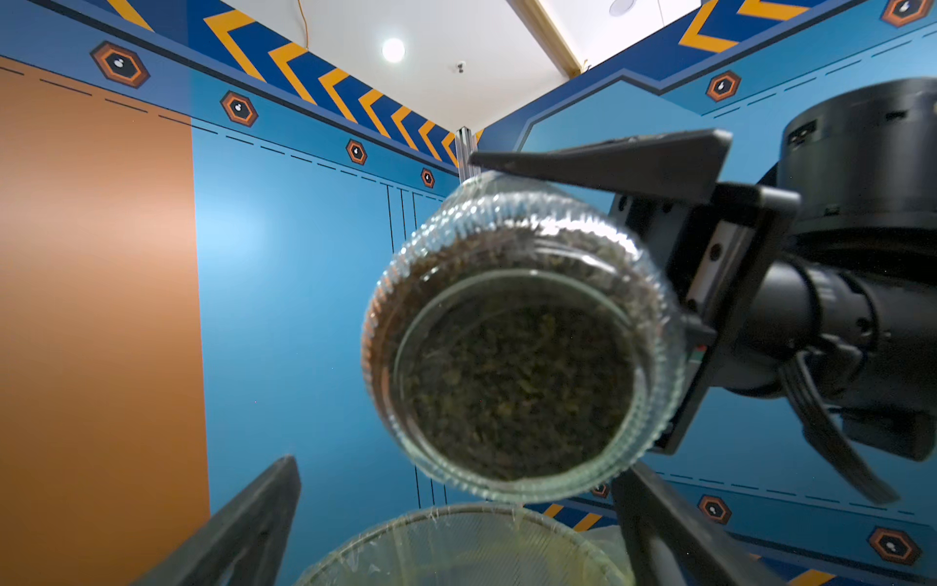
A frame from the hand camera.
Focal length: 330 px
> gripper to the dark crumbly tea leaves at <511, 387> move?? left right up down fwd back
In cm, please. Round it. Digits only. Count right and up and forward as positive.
1, 3, 0
